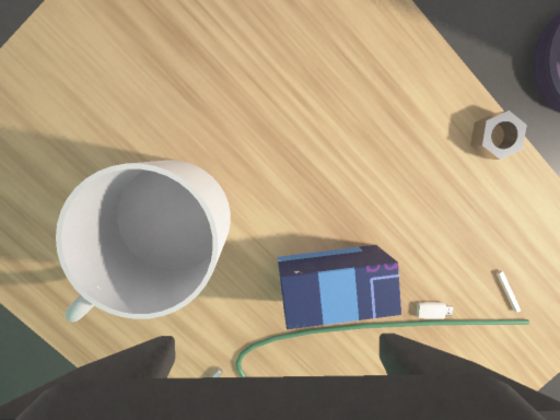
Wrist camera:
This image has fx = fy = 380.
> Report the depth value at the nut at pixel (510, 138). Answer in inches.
11.8 inches.
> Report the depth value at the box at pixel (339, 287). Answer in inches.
10.4 inches.
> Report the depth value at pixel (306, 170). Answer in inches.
12.0 inches.
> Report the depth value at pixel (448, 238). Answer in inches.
12.6 inches.
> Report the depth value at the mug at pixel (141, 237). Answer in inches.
11.9 inches.
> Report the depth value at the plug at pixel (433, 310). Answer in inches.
12.6 inches.
